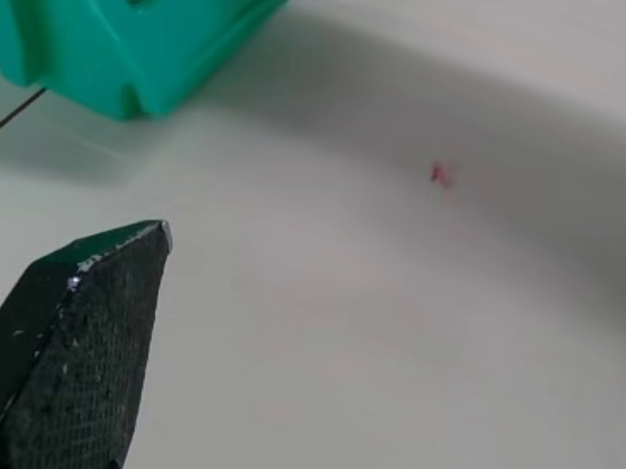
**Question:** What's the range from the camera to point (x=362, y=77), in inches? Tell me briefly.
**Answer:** From where the picture was taken, point (x=362, y=77) is about 10.4 inches away.

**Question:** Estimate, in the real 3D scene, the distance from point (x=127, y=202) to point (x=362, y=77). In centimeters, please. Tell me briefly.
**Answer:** Taking depth into account, point (x=127, y=202) and point (x=362, y=77) are 10.5 centimeters apart.

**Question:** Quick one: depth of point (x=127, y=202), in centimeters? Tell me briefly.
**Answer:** Seen from the camera, point (x=127, y=202) lies at a depth of 21.8 centimeters.

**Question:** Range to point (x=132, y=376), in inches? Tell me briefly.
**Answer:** Relative to the camera, point (x=132, y=376) sits at a depth of 3.5 inches.

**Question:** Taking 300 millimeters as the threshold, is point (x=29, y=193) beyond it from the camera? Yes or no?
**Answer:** no

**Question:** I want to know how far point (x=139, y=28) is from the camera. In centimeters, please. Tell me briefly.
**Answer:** From where the picture was taken, point (x=139, y=28) is about 20.0 centimeters away.

